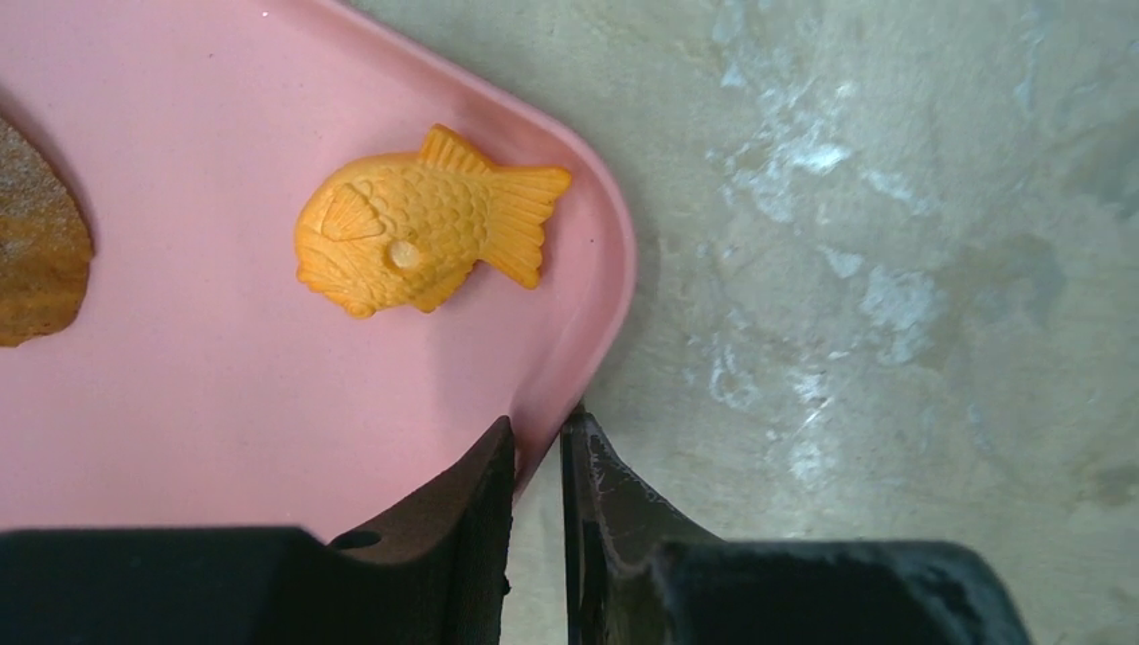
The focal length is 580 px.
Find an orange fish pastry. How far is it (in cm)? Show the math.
Location: (418, 238)
Edges: (313, 193), (541, 267)
Apparent size = √((541 − 313)² + (267 − 193)²) = 240 px
Real size ≈ 5.1 cm
Depth = focal length × real size ÷ apparent size = 580 × 5.1 ÷ 240 = 12.3 cm
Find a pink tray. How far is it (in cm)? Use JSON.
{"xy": [203, 405], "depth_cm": 15.1}
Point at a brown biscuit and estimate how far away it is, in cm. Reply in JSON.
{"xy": [32, 247], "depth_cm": 13.2}
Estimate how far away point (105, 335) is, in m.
0.146
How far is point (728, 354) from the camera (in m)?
0.143
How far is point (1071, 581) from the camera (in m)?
0.157
